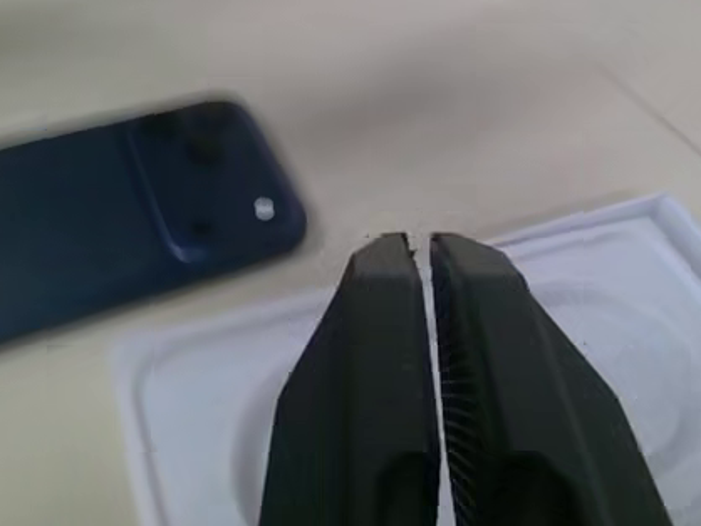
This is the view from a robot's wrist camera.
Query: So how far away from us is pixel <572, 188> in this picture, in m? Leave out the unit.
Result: 0.232
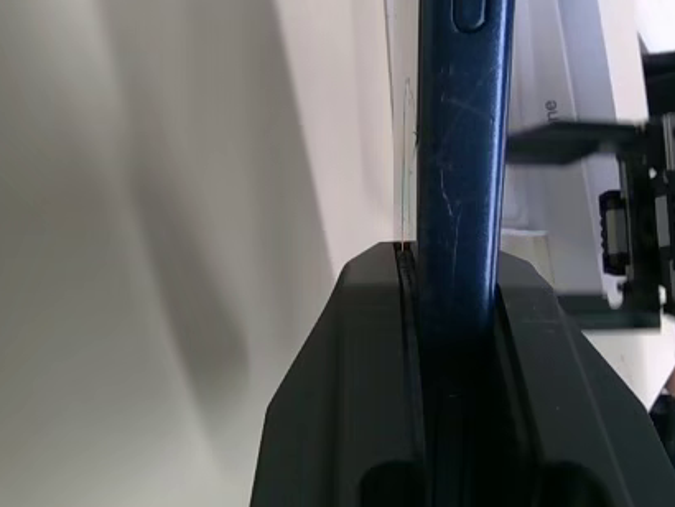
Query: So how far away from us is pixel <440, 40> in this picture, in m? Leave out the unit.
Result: 0.067
